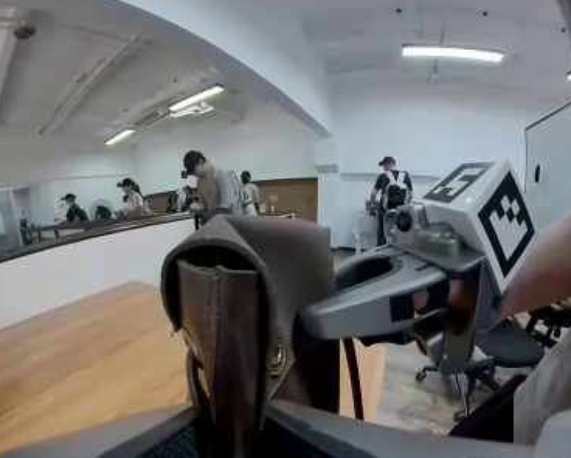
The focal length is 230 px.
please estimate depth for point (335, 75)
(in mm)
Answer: 4175 mm
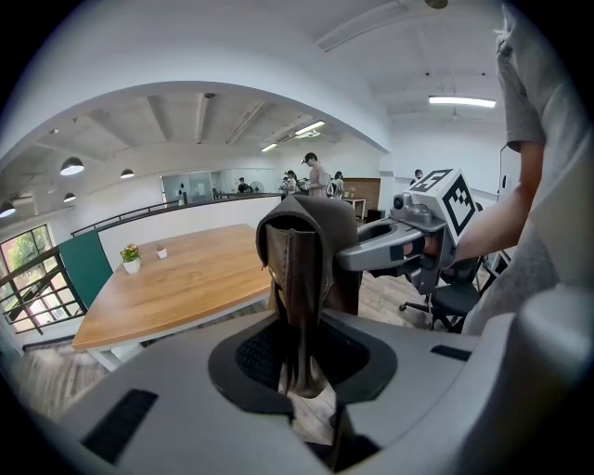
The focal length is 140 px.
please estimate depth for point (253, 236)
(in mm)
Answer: 1021 mm
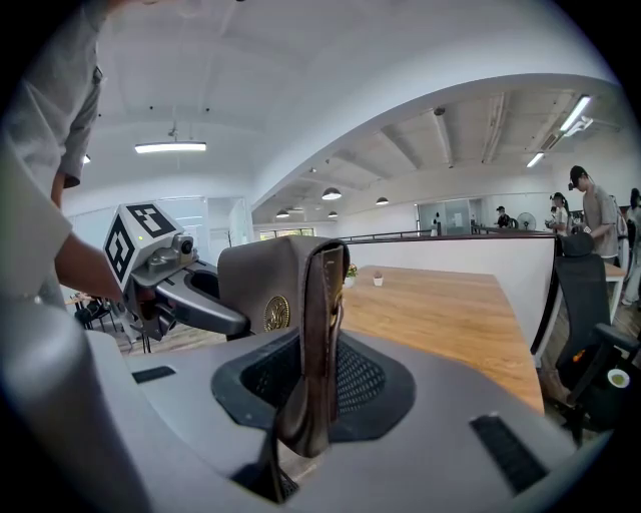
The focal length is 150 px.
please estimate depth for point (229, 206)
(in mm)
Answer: 3875 mm
